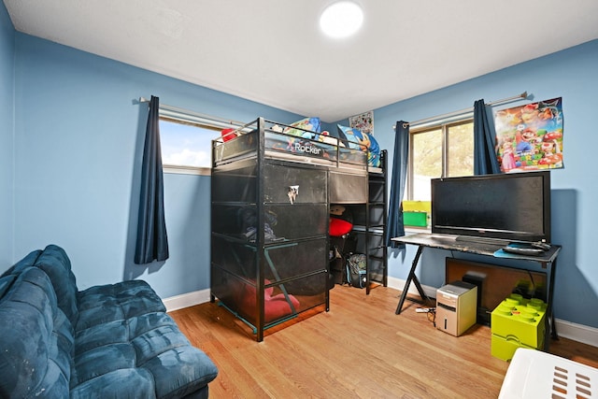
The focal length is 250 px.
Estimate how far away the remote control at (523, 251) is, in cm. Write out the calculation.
Opposite edges: (502, 249), (543, 252)
Physical size across the line of sight ≈ 30.5 cm
Size in pixels = √((543 − 502)² + (252 − 249)²) = 41 px
Distance = focal length × physical size ÷ size in pixels = 250 × 30.5 ÷ 41 = 186.0 cm
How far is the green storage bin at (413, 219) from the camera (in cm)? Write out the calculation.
Opposite edges: (402, 218), (427, 219)
Physical size across the line of sight ≈ 30.1 cm
Size in pixels = √((427 − 402)² + (219 − 218)²) = 25 px
Distance = focal length × physical size ÷ size in pixels = 250 × 30.1 ÷ 25 = 301.0 cm
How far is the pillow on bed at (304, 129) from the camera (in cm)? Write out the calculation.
Opposite edges: (283, 128), (320, 128)
Physical size across the line of sight ≈ 39.2 cm
Size in pixels = 320 − 283 = 37 px
Distance = focal length × physical size ÷ size in pixels = 250 × 39.2 ÷ 37 = 264.9 cm
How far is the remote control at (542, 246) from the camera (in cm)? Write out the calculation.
Opposite edges: (532, 243), (550, 249)
Physical size across the line of sight ≈ 14.6 cm
Size in pixels = √((550 − 532)² + (249 − 243)²) = 19 px
Distance = focal length × physical size ÷ size in pixels = 250 × 14.6 ÷ 19 = 192.1 cm
